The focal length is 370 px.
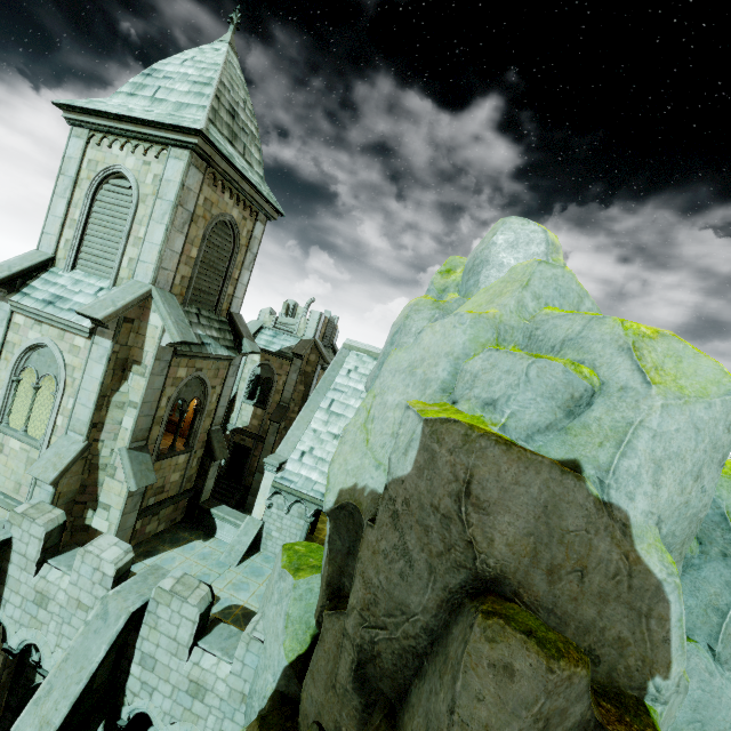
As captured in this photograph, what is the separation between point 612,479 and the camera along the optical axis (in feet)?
13.3

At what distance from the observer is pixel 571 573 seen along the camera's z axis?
3957 millimetres

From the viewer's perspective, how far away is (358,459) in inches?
265

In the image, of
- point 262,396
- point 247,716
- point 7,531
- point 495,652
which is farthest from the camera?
point 262,396

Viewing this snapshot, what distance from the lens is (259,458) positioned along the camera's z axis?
25.0 metres

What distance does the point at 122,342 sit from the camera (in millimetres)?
11148

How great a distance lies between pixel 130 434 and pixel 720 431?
13.5m

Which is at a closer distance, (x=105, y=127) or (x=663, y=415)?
(x=663, y=415)

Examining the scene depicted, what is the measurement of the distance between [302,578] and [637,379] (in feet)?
24.0

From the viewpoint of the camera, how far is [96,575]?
9086 millimetres

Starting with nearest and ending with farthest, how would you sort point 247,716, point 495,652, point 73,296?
point 495,652, point 247,716, point 73,296

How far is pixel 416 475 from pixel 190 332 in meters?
9.80

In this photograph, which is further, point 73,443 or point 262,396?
point 262,396

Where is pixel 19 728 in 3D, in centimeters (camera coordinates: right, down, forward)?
(-696, 730, 736)

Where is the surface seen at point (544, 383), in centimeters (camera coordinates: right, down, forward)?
(225, 22, 460)

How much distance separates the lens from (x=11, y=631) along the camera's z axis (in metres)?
9.57

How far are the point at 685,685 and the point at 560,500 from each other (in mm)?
2488

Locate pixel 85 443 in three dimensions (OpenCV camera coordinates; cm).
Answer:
(-836, 233, 1089)

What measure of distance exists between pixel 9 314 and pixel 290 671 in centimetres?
1326

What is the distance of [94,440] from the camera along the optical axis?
11.2 meters

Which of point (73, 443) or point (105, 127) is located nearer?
point (73, 443)

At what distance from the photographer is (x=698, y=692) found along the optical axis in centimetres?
482

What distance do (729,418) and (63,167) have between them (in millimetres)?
18168
